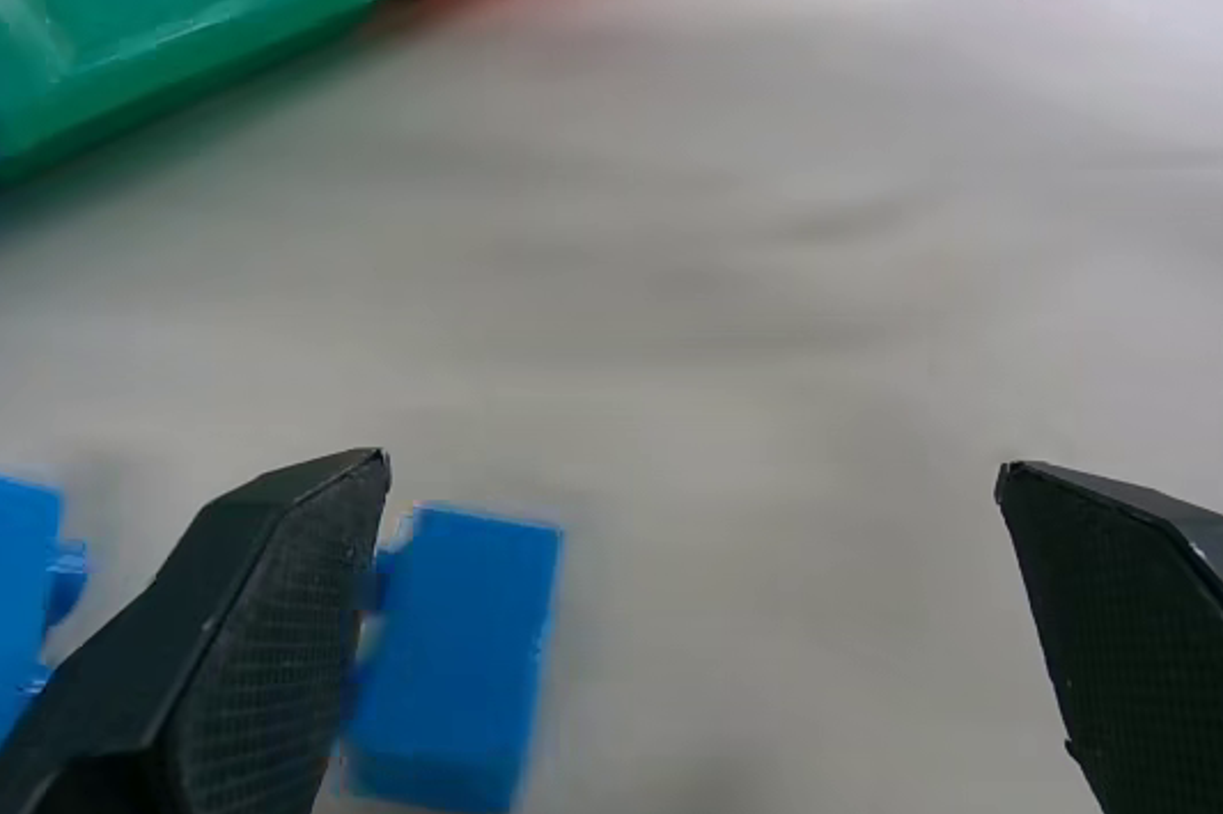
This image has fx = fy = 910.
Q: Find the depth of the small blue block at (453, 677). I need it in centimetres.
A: I'd estimate 10.4 cm.
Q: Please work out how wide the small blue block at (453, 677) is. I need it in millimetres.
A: Approximately 19 mm.
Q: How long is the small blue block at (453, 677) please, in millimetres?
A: Around 35 mm long.
